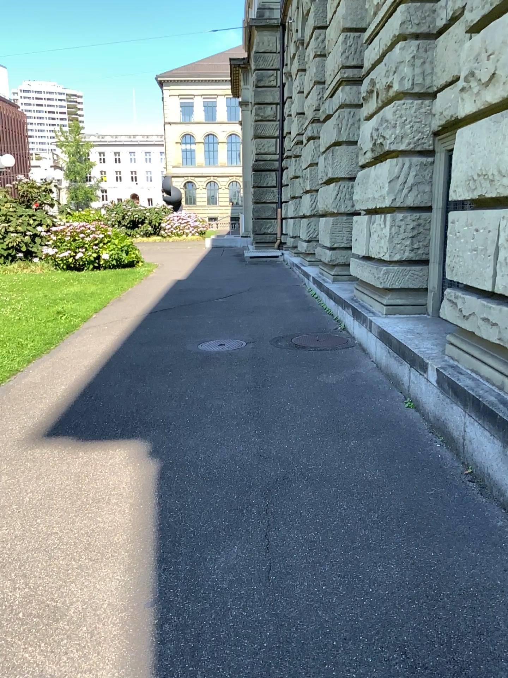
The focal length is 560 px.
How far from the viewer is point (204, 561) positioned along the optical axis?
2459 millimetres

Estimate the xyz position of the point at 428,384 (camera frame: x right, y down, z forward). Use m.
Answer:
(1.22, 0.36, 3.92)

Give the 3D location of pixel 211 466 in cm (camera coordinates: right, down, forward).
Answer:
(-25, 80, 337)

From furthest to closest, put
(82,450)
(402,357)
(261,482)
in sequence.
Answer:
(402,357)
(82,450)
(261,482)

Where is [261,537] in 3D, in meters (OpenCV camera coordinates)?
(0.04, 0.95, 2.62)

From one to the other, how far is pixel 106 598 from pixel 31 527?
2.41 ft

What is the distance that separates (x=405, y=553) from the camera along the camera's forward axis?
2432mm

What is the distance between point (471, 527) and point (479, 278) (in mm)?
1452

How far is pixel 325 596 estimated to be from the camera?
2.19m

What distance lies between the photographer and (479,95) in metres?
3.22

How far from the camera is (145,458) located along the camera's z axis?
351 cm

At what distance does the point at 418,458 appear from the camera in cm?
333

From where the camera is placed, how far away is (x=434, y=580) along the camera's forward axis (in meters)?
2.25

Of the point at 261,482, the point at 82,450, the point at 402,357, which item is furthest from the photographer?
the point at 402,357

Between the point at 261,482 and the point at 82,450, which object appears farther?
the point at 82,450

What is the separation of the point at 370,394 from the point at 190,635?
275 cm

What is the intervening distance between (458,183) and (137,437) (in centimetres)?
263

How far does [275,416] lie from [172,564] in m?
1.79

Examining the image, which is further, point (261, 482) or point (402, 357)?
point (402, 357)

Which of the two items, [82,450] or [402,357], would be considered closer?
[82,450]

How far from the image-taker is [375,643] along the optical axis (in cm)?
195

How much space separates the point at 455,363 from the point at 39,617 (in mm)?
2718

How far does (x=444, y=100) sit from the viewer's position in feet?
15.4
